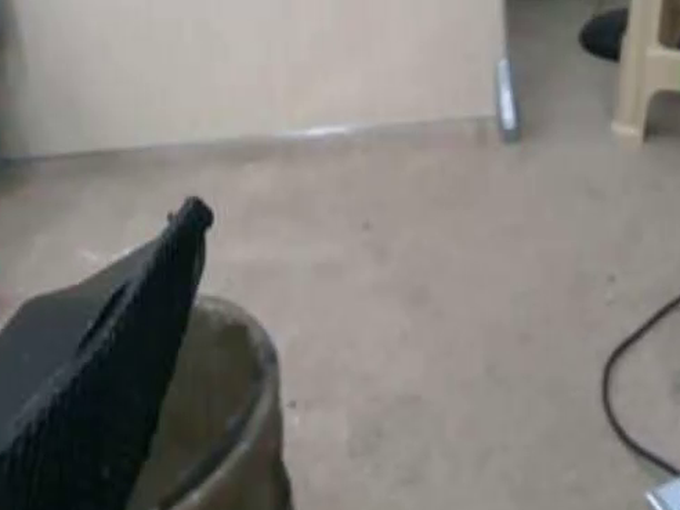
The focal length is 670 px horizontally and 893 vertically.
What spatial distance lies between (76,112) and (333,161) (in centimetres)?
63.3

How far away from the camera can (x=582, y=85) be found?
169.7cm

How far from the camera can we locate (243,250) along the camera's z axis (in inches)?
49.55

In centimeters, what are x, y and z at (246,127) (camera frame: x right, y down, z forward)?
(-21.2, -22.6, 165.7)

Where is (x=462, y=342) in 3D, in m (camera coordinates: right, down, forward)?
(0.178, 0.095, 0.958)

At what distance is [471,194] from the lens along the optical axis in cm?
130.6

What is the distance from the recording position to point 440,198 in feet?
4.276

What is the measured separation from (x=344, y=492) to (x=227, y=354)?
27.4 cm

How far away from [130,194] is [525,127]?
87.5cm

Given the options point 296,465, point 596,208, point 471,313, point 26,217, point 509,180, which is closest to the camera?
point 296,465

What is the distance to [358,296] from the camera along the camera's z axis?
109.2 cm

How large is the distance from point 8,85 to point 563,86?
1336mm

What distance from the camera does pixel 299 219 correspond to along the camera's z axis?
1.323 metres

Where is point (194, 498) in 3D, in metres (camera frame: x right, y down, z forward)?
(-0.083, 0.107, 0.413)

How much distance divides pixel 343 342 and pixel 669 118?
934 mm

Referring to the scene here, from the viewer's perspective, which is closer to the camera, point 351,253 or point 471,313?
point 471,313

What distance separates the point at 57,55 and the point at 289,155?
55.9 cm

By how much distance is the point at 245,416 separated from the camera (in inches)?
17.87

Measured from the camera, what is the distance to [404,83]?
1.577 metres

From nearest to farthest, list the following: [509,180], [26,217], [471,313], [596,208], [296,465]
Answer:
[296,465]
[471,313]
[596,208]
[509,180]
[26,217]

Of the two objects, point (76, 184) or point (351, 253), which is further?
point (76, 184)

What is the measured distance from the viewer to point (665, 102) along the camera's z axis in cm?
152.9
